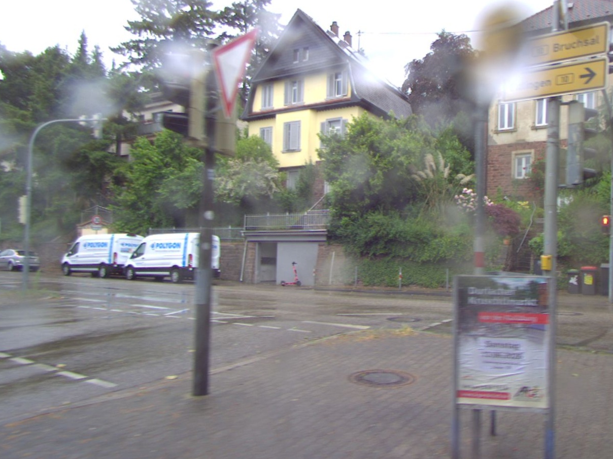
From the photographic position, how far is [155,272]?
2678 cm

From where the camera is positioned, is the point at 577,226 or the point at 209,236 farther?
the point at 209,236

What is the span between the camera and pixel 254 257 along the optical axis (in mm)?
28371

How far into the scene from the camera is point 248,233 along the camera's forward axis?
93.3 feet

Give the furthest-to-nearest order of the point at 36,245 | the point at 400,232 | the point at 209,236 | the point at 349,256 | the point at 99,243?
1. the point at 36,245
2. the point at 99,243
3. the point at 209,236
4. the point at 349,256
5. the point at 400,232

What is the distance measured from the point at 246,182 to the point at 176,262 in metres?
6.35

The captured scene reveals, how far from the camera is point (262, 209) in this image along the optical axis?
31306mm

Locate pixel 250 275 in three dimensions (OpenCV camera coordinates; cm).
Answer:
(-302, 248, 2824)

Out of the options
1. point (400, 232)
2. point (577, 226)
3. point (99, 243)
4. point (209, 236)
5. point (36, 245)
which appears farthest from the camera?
point (36, 245)

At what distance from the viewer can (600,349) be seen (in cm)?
664

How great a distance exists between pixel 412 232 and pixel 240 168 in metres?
12.2

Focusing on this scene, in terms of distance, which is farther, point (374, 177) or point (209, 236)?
point (209, 236)

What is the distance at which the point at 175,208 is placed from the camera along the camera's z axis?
117 feet

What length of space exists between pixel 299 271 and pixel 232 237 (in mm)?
5664

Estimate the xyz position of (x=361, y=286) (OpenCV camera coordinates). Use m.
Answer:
(2.40, 2.40, 21.58)

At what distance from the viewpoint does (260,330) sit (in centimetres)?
887

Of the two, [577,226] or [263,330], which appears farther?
[577,226]

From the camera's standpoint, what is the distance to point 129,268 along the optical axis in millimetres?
27975

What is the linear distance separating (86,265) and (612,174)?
2768 centimetres

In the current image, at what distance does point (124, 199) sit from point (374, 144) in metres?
20.5

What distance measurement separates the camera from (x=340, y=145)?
25.8 metres

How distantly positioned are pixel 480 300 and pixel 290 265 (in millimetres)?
23678

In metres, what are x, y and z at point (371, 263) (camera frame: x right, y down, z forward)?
(3.11, 1.56, 23.57)
